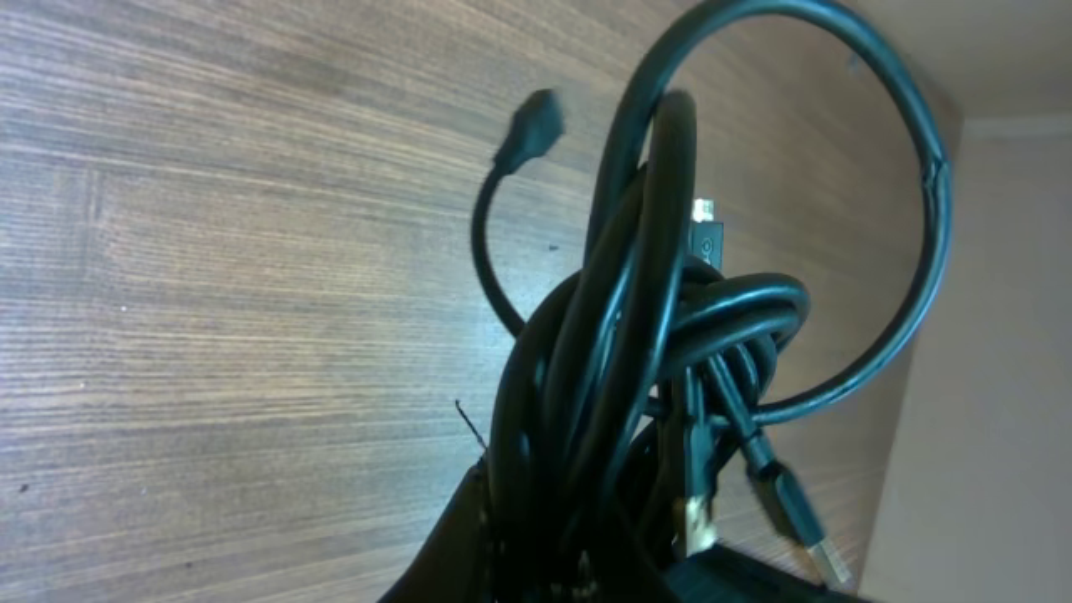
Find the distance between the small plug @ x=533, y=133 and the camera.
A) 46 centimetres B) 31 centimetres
B
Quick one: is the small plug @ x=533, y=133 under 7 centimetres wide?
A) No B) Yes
B
